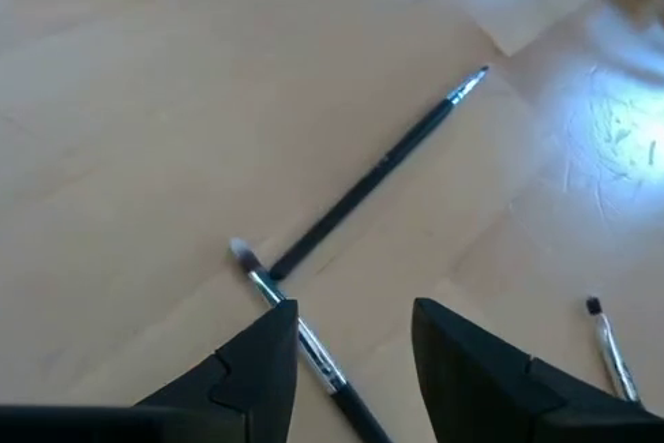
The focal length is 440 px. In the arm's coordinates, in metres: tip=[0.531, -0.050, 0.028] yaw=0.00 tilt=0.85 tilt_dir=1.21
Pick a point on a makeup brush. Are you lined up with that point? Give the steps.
Makeup brush: pixel (341, 391)
Going straight down, the gripper lands at: (308, 337)
Error right in the image ≈ 0.010 m
Error up in the image ≈ -0.015 m
Image right, in the arm's axes = (cos(yaw), sin(yaw)) = (cos(0.00), sin(0.00)) = (1.000, 0.000)
Image up, in the arm's axes = (-sin(yaw), cos(yaw)) = (0.000, 1.000)
Move = error right × image right + error up × image up = 0.010 × (1.000, 0.000) + (-0.015) × (0.000, 1.000) = (0.010, -0.015) m
Goal = tip + move = (0.531, -0.050) + (0.010, -0.015) = (0.541, -0.065) m
Length of the move = √(0.010² + (-0.015)²) = 0.018 m
Lined up (within 0.02 m)? 0.018 < 0.02, so yes
